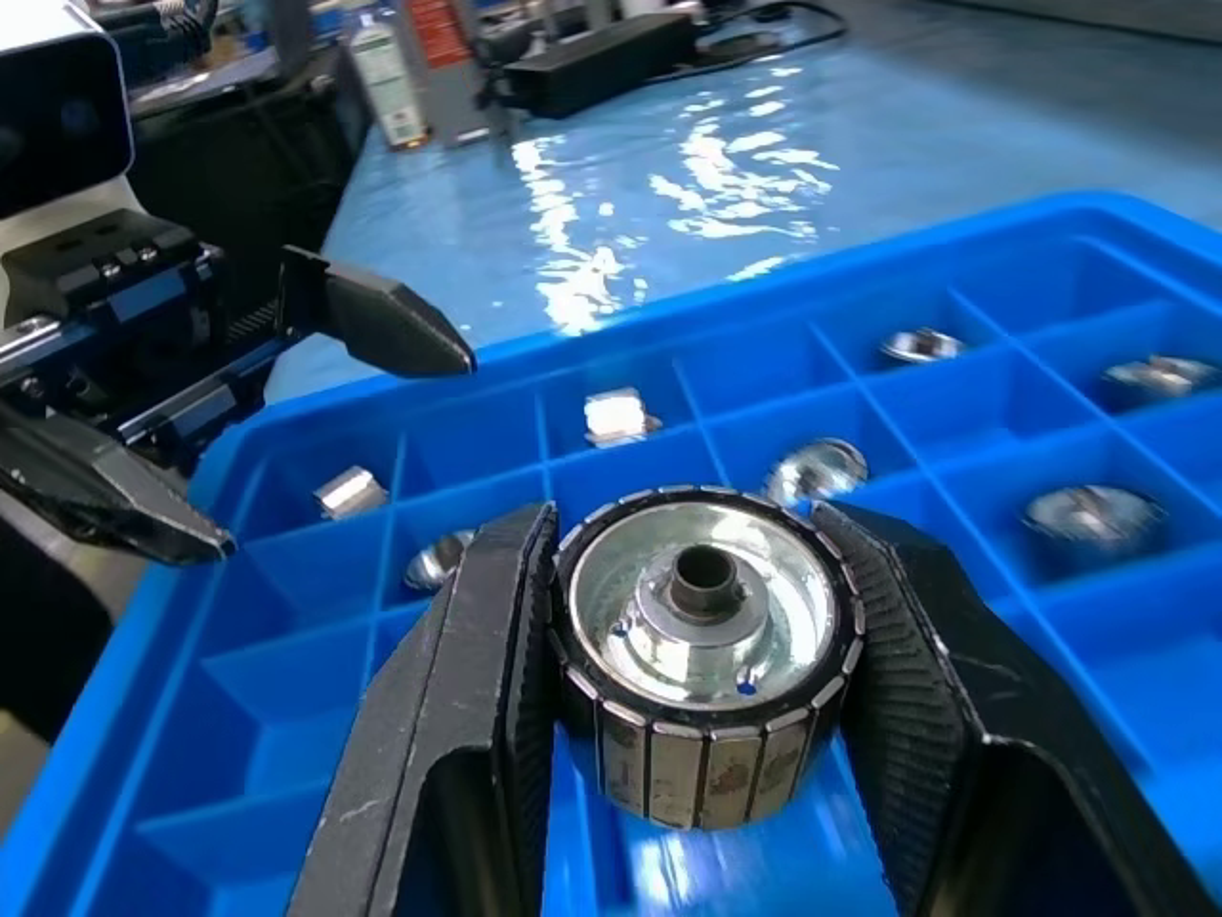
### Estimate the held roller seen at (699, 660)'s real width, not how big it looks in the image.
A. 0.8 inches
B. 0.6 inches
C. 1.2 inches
C. 1.2 inches

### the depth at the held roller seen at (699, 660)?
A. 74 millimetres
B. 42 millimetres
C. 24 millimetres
A. 74 millimetres

